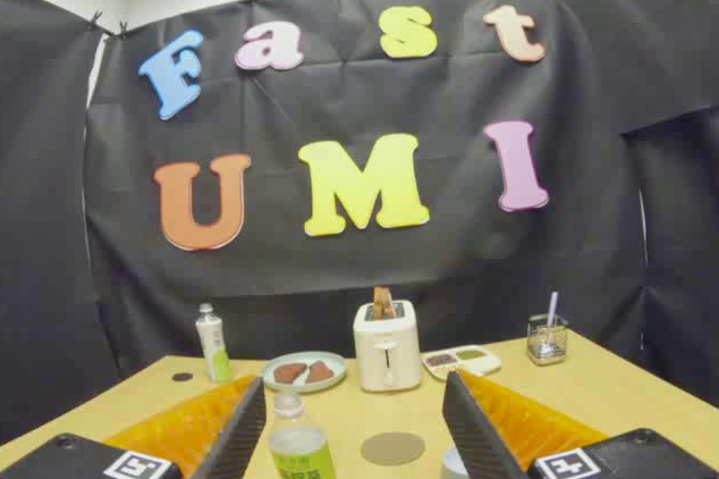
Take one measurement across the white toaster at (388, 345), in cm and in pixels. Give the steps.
Real size ≈ 11.9 cm
Edge pixels: (356, 349), (418, 343)
Size in the image = √((418 - 356)² + (349 - 343)²) = 62 px
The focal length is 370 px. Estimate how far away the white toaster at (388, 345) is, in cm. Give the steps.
Depth = focal length · real size / size in the image = 370 · 11.9 / 62 = 71.0 cm
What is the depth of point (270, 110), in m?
1.028
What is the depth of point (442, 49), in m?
1.054
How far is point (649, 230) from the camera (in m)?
0.942
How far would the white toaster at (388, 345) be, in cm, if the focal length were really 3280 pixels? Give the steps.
Depth = focal length · real size / size in the image = 3280 · 11.9 / 62 = 629.5 cm
